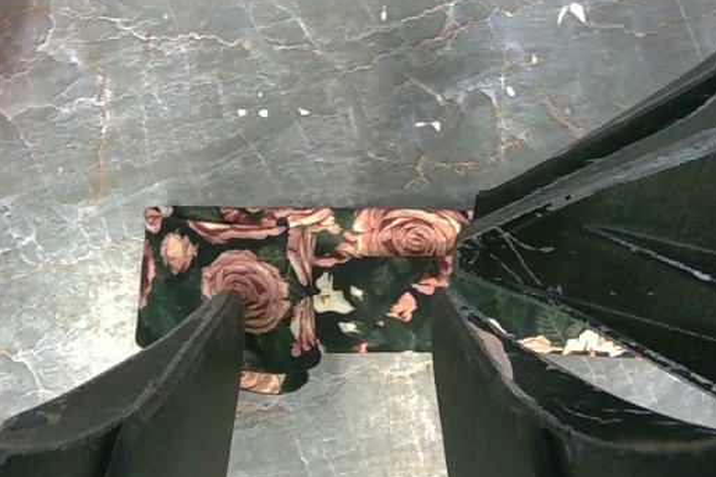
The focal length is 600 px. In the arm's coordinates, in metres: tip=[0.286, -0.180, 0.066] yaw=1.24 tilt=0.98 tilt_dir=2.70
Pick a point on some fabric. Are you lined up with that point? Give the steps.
Fabric: at (336, 273)
Going straight down, the gripper lands at: (313, 300)
Gap right in the picture ≈ 0.008 m
Gap up in the picture ≈ 0.009 m
Picture right, in the arm's axes = (cos(yaw), sin(yaw)) = (cos(1.24), sin(1.24)) = (0.325, 0.946)
Picture up, in the arm's axes = (-sin(yaw), cos(yaw)) = (-0.946, 0.325)
Move = gap right · picture right + gap up · picture up = 0.008 · (0.325, 0.946) + 0.009 · (-0.946, 0.325) = (-0.006, 0.010) m
Target = tip + move = (0.286, -0.180) + (-0.006, 0.010) = (0.280, -0.170) m
Length of the move = √((-0.006)² + 0.010²) = 0.012 m
Lined up (within 0.02 m)? 0.012 < 0.02, so yes
